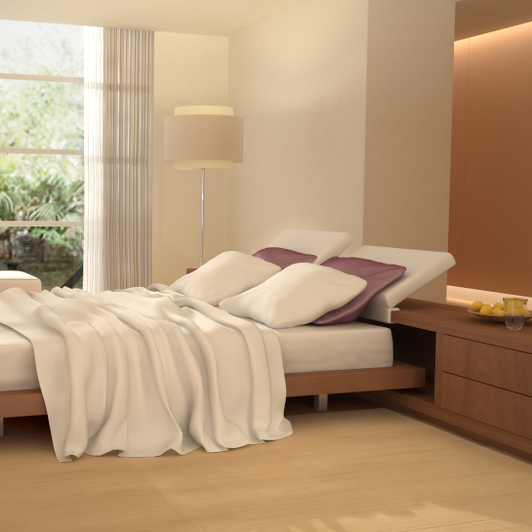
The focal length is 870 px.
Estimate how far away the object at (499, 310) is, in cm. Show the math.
Edge pixels: (470, 307), (531, 312)
Real size ≈ 30.3 cm
Apparent size = √((531 − 470)² + (312 − 307)²) = 61 px
Depth = focal length × real size ÷ apparent size = 870 × 30.3 ÷ 61 = 432.1 cm
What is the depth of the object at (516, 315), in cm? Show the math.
Edge pixels: (515, 296), (515, 330)
Real size ≈ 15.4 cm
Apparent size = 330 − 296 = 34 px
Depth = focal length × real size ÷ apparent size = 870 × 15.4 ÷ 34 = 394.1 cm
